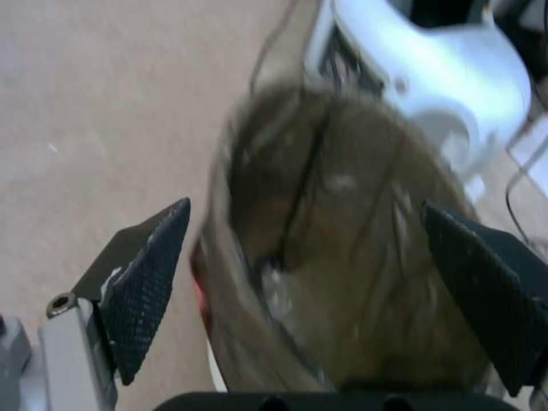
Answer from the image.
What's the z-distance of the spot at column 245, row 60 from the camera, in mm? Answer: 661 mm.
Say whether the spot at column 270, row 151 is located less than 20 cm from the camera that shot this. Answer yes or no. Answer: No.
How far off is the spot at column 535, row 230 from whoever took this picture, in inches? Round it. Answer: 28 in.
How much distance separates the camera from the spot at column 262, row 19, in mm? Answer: 774 mm.
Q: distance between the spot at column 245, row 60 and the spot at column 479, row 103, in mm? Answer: 478 mm.
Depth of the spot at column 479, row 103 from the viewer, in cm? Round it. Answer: 49 cm.
